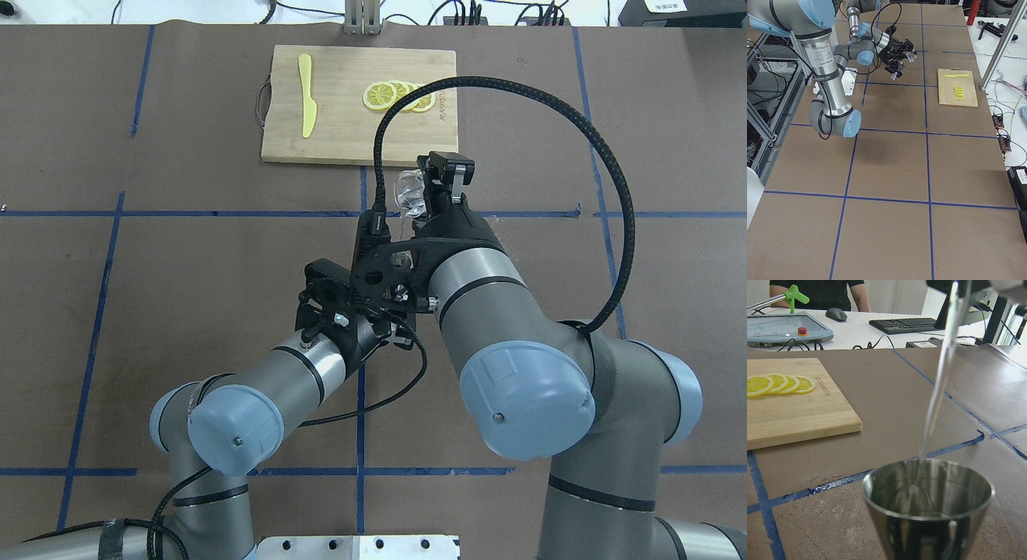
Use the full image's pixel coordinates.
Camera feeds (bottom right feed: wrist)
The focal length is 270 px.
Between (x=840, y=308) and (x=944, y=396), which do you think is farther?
(x=840, y=308)

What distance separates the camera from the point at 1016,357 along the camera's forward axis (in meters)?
0.915

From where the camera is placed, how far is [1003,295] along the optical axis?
0.090 m

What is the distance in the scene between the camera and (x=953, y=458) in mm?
419

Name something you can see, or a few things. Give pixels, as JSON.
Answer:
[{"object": "metal cup", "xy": [926, 515]}, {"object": "thin stream", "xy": [937, 402]}]

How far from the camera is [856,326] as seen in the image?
3.914 feet

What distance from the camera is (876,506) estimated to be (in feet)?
0.318

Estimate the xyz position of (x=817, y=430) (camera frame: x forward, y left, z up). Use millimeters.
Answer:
(393, 100, -15)

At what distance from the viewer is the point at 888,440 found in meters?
0.427

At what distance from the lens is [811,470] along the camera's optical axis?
35.0 cm

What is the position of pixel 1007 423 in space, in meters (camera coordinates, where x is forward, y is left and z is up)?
(0.539, -0.243, -0.006)

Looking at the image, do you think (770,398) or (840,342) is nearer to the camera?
(770,398)

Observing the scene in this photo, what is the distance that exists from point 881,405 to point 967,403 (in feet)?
0.651

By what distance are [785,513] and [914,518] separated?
0.247m

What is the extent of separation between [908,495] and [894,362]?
0.581 m

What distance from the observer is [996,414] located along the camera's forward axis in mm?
559

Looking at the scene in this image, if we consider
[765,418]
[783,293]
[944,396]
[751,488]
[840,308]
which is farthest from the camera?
[840,308]
